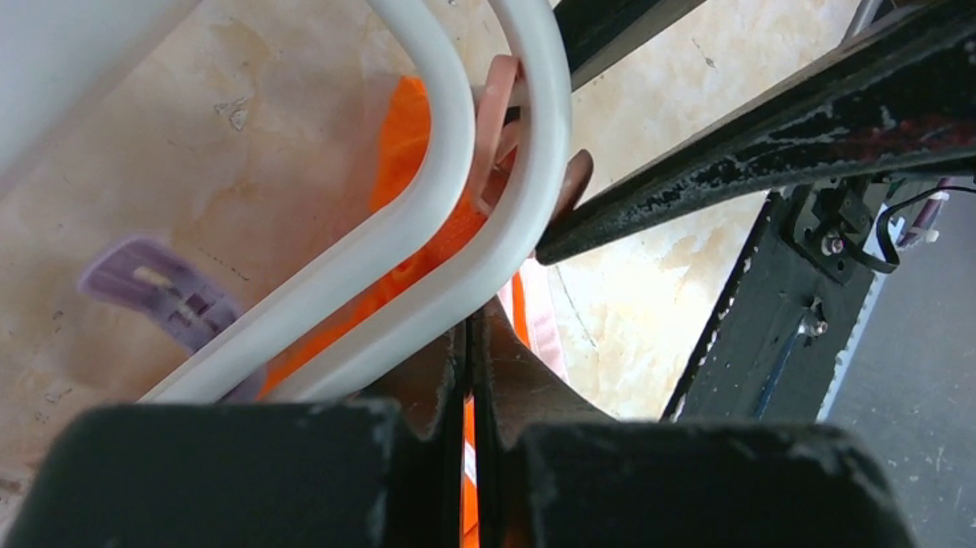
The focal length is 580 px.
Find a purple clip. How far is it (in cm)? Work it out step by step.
Location: (140, 277)
Opposite edges: (149, 316), (181, 259)
Span in the image = √((181 - 149)² + (316 - 259)²) = 65 px
Physical span ≈ 2.2 cm
Distance = focal length · physical span / span in the image = 580 · 2.2 / 65 = 19.6 cm
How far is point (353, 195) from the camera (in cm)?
23.2
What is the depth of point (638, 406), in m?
0.311
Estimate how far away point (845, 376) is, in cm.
38.5
